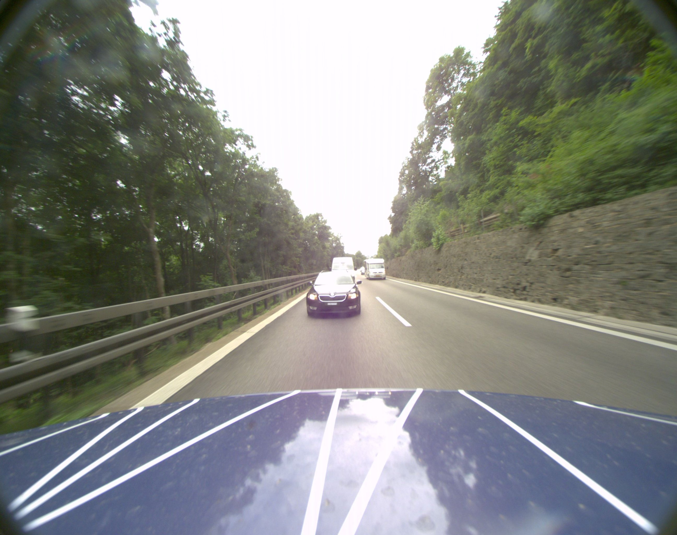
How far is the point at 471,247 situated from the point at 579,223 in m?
6.01

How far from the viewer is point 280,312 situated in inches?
365

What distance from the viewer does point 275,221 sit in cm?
2590

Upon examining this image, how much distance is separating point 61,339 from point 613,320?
34.7ft

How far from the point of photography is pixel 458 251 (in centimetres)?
1480

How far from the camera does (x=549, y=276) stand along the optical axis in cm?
792

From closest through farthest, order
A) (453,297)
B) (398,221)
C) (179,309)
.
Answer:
(179,309)
(453,297)
(398,221)

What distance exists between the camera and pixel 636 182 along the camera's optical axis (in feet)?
23.3

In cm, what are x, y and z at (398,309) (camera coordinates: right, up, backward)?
(224, -152, -912)

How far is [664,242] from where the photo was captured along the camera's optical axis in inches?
207

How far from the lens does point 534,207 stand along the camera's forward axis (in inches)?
353

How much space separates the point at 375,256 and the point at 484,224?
4939 cm

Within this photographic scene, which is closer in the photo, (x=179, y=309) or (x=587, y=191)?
(x=179, y=309)

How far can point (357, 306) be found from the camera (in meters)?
8.96

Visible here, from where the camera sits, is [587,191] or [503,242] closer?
[587,191]

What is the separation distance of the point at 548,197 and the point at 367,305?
802 centimetres

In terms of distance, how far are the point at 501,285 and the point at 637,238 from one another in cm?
458

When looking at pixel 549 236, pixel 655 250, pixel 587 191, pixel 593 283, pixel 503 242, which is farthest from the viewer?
pixel 503 242

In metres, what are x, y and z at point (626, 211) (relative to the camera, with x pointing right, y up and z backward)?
(7.36, 1.49, -6.10)

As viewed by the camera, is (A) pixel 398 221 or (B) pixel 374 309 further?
(A) pixel 398 221

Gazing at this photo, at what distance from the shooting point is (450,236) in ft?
59.4

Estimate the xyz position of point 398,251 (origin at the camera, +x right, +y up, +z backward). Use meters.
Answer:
(8.53, 2.77, -34.61)

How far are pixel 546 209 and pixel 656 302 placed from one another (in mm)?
4306
